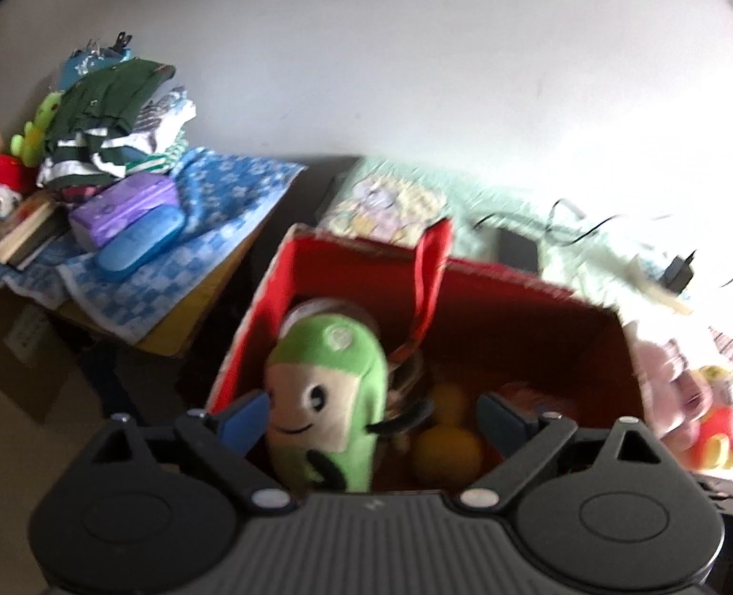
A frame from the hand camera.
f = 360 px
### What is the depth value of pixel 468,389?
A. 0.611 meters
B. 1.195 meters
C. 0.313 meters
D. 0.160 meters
C

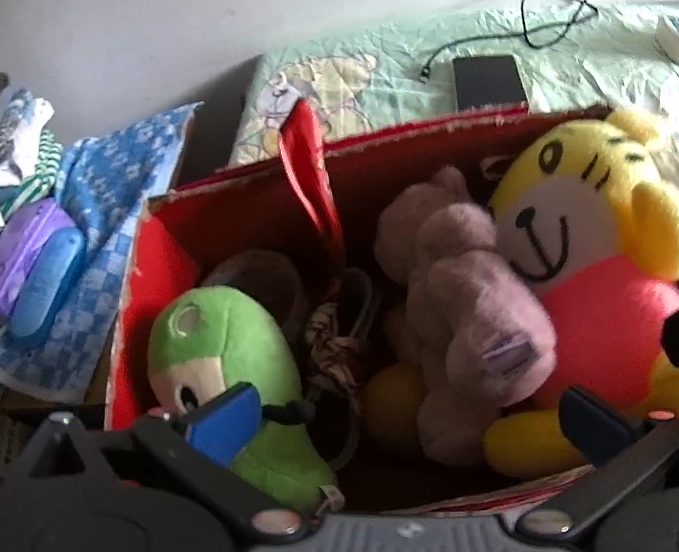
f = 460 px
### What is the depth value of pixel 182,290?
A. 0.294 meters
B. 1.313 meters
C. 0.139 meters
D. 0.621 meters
A

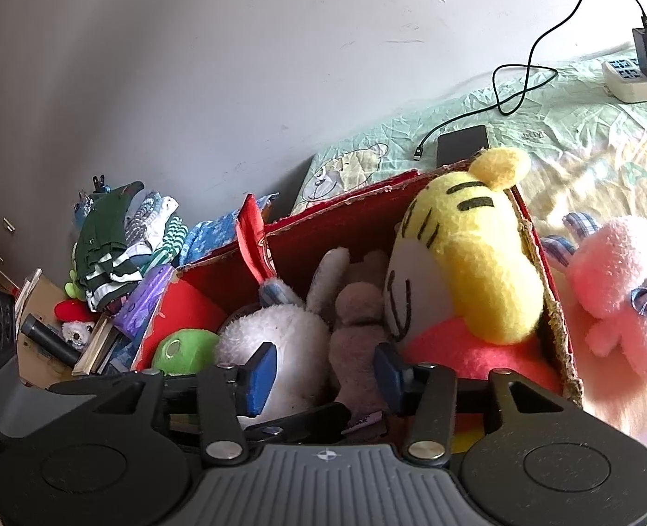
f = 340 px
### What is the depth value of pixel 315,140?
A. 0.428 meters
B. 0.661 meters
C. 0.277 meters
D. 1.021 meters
B

